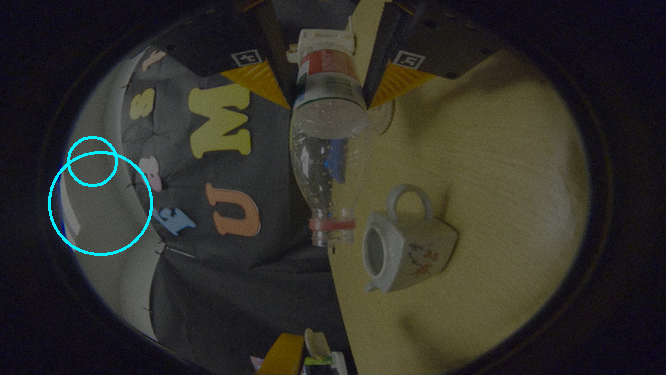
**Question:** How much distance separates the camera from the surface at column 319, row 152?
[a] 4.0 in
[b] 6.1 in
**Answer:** a

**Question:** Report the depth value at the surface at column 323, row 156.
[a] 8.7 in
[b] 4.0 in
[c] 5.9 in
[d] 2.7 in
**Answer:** b

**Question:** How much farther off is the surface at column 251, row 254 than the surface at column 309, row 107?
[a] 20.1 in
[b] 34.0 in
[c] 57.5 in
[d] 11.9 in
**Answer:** b

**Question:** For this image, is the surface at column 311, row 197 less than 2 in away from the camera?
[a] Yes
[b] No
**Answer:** b

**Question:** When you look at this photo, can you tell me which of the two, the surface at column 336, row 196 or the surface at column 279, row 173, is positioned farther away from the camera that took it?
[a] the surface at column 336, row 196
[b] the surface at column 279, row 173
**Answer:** b

